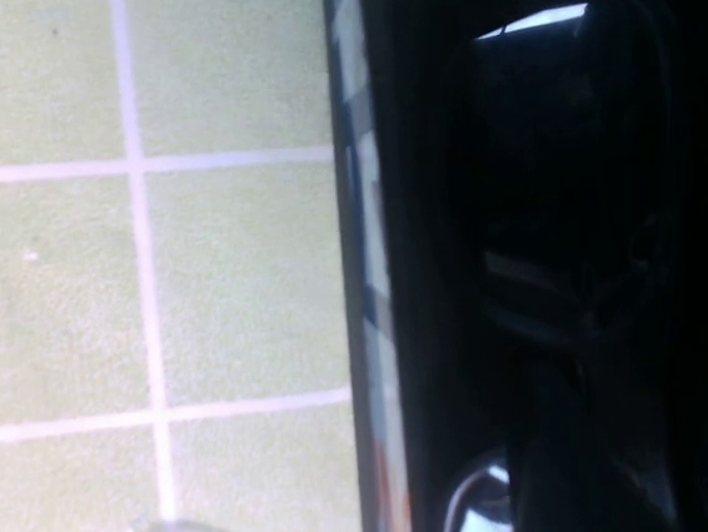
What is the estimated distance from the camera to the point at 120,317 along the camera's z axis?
0.478 feet

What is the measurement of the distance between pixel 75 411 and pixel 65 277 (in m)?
0.026

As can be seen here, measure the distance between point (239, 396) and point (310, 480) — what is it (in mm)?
22

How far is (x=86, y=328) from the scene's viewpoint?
14.5 cm

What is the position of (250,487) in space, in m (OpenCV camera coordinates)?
(-0.021, 0.044, 0.151)

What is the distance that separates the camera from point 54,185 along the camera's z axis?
143 millimetres

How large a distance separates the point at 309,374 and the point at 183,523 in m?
0.039

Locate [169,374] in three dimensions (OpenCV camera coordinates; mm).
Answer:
(-36, 21, 148)

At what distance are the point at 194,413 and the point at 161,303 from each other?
0.074 ft

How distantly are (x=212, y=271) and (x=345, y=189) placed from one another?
30 mm

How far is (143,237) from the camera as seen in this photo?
14.5 cm

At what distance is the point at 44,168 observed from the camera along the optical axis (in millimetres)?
143

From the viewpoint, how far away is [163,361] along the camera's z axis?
147 mm

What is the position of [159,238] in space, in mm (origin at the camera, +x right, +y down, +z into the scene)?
(-37, -5, 146)

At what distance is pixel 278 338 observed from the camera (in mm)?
149

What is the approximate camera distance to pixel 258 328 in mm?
149

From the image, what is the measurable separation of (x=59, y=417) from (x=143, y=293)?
29 mm

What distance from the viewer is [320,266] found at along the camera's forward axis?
0.149m
